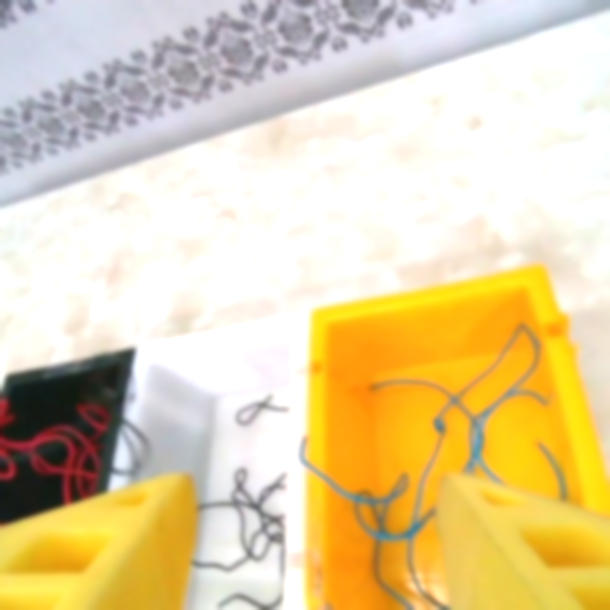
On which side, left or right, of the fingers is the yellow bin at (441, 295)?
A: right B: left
A
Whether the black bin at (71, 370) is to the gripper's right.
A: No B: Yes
A
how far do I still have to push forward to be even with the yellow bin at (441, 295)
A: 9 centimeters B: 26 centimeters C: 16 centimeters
C
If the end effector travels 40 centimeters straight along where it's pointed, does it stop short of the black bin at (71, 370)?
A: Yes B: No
B
